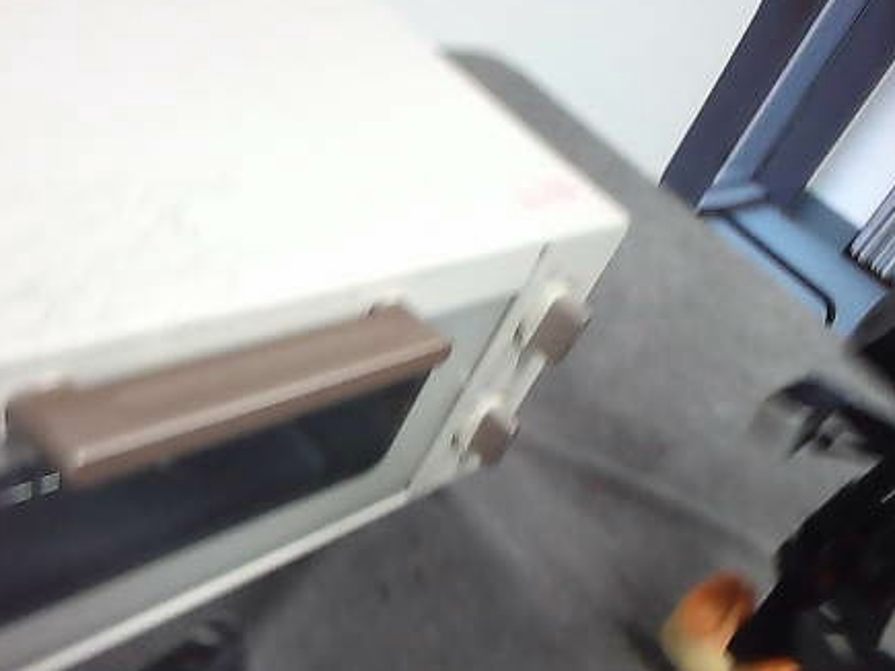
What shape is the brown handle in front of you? A long, straight bar
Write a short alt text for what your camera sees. A blurry, tilted view of a white toaster oven with a brown handle and two brown knobs on a grey surface.
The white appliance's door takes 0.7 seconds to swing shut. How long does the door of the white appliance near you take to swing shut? It takes 0.7 seconds to swing shut.
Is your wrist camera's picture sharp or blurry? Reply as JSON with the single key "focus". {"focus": "blurry"}
To center the oven at column 159, row 171 on the gripper's axis, what sideways and vertical motion is required? A rough figure will do. Tell me briefly. That's 113 mm to the left and 41 mm up.
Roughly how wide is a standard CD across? About 12 centimetres
